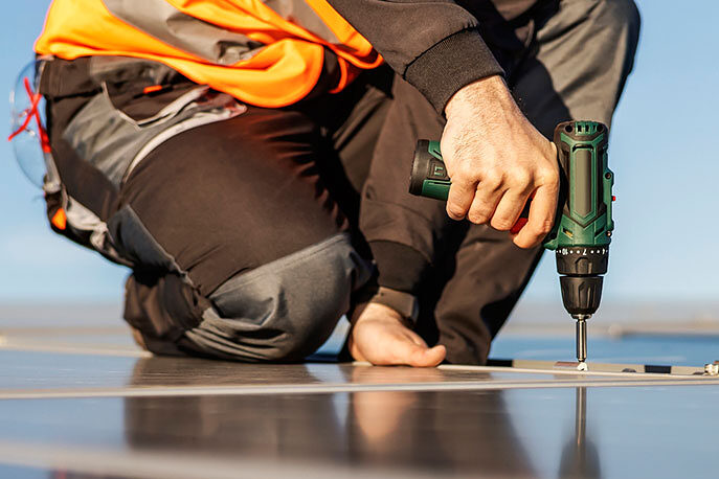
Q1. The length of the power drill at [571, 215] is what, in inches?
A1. around 8.5 in

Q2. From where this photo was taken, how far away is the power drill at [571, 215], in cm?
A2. around 208.4 cm

